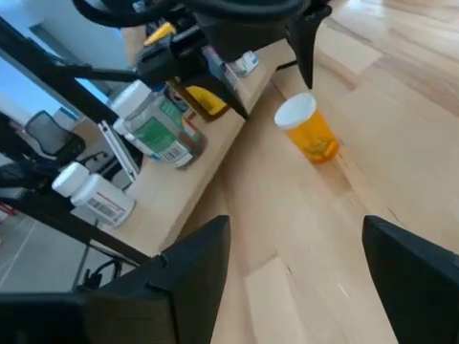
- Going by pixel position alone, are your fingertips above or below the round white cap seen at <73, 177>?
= below
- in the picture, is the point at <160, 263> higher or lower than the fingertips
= lower
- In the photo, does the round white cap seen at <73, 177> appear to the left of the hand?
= yes
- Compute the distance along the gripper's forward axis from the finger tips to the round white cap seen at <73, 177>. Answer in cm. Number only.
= 26.4
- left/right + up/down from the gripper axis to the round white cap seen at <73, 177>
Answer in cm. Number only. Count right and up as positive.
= (-26.0, -8.4)
